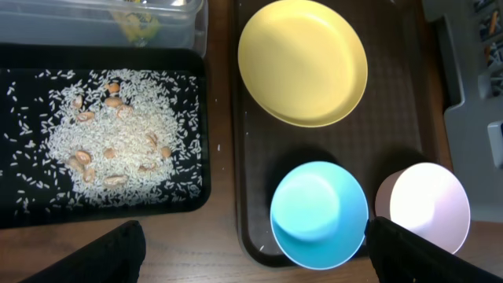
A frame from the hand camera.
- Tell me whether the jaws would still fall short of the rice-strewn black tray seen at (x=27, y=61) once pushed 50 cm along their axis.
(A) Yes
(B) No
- (B) No
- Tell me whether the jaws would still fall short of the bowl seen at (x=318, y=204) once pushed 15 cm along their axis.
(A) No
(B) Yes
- (B) Yes
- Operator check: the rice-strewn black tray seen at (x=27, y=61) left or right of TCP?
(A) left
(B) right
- (A) left
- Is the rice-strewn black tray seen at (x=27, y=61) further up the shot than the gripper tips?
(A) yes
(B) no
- (A) yes
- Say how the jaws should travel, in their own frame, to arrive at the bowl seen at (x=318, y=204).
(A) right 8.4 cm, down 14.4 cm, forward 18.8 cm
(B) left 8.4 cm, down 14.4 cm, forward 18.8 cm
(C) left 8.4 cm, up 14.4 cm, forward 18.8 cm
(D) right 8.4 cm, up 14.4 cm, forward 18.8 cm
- (A) right 8.4 cm, down 14.4 cm, forward 18.8 cm
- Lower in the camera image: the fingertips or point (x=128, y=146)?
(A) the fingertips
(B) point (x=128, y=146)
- (A) the fingertips
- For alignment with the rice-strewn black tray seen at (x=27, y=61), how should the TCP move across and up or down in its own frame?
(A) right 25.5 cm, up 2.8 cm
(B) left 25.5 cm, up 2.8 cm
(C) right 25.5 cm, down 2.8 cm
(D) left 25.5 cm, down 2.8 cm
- (B) left 25.5 cm, up 2.8 cm
